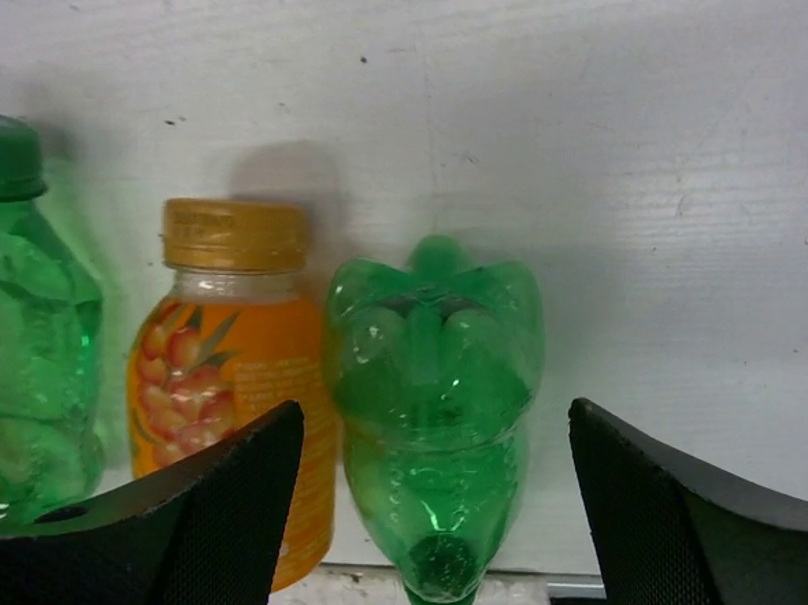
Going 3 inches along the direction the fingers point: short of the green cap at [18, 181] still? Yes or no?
No.

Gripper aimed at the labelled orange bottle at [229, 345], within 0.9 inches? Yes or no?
No.

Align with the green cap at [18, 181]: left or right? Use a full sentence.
In the photo, the green cap at [18, 181] is found to the left of the gripper.

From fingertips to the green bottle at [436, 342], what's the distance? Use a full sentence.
The green bottle at [436, 342] is located 1.2 inches from the end effector's fingertips.

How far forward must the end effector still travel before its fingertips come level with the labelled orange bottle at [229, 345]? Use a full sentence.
Looking down the gripper's axis, the fingertips are behind the labelled orange bottle at [229, 345] by 0.3 inches.

